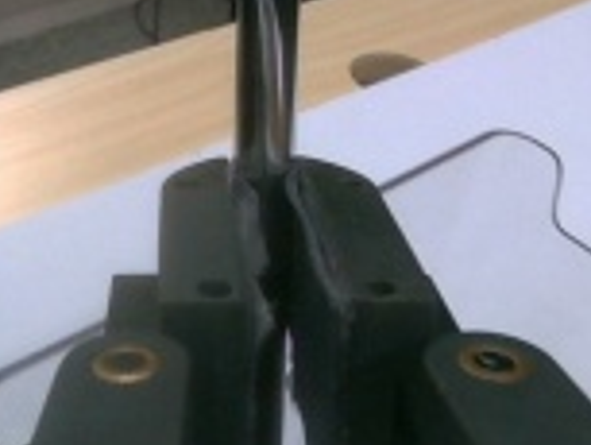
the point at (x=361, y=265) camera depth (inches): 3
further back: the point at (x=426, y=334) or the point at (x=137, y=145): point at (x=137, y=145)
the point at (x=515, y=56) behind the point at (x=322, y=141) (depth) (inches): 3
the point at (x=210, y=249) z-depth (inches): 3
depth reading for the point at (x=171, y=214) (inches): 4
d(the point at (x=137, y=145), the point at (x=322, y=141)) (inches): 3
